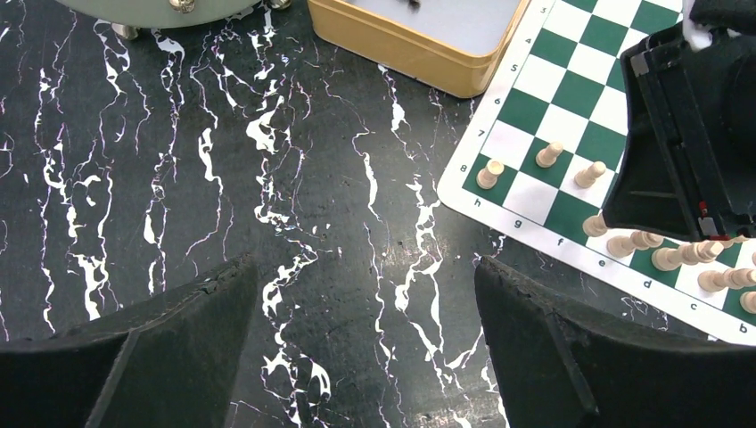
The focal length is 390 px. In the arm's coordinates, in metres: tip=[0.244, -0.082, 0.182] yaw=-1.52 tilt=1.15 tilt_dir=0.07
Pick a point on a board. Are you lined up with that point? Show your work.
Board: at (552, 100)
Where the gripper would land, going straight down: (373, 296)
Offset right in the picture: about 0.162 m
Offset up in the picture: about 0.174 m
Picture right, in the arm's axes = (cos(yaw), sin(yaw)) = (cos(-1.52), sin(-1.52)) = (0.051, -0.999)
Picture up, in the arm's axes = (-sin(yaw), cos(yaw)) = (0.999, 0.051)
Move = offset right * picture right + offset up * picture up = 0.162 * (0.051, -0.999) + 0.174 * (0.999, 0.051) = (0.182, -0.153) m
New position = tip + move = (0.244, -0.082) + (0.182, -0.153) = (0.426, -0.235) m
Length of the move = sqrt(0.182^2 + (-0.153)^2) = 0.238 m
Lined up (within 0.02 m)? 0.238 >= 0.02, so no
